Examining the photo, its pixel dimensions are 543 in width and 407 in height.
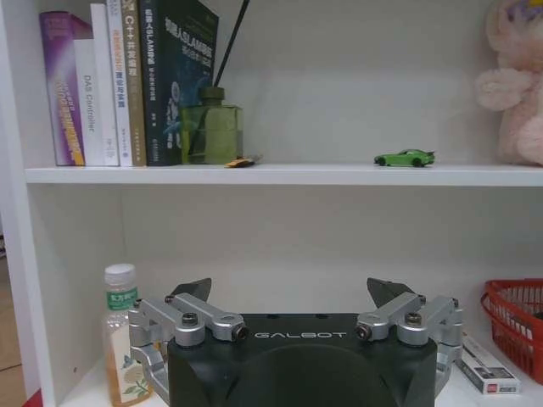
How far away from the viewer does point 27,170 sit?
416 mm

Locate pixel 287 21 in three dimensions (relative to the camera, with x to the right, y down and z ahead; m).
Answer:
(0.024, -0.334, 0.593)

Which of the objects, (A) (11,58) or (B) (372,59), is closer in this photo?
(A) (11,58)

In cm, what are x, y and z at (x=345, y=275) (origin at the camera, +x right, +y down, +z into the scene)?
(14.6, 13.8, 67.6)

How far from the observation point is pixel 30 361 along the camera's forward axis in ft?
2.391

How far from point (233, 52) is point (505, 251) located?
649 mm

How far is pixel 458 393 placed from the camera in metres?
0.513

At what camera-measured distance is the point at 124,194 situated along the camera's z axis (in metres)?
0.662

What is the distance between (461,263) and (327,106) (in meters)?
0.409

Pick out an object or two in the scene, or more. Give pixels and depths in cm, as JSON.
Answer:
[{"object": "green toy car", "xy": [405, 158], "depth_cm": 46.8}, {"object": "bottle", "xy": [123, 340], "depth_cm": 45.9}]

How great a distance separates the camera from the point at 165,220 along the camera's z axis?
0.669 meters

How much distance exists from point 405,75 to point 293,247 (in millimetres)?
384

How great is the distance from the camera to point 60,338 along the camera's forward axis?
487mm

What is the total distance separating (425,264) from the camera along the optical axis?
66.6 cm

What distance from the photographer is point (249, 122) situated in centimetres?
63.0

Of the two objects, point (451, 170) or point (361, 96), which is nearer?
point (451, 170)

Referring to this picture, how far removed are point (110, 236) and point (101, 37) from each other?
34.5 cm

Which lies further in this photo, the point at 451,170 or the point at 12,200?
the point at 12,200
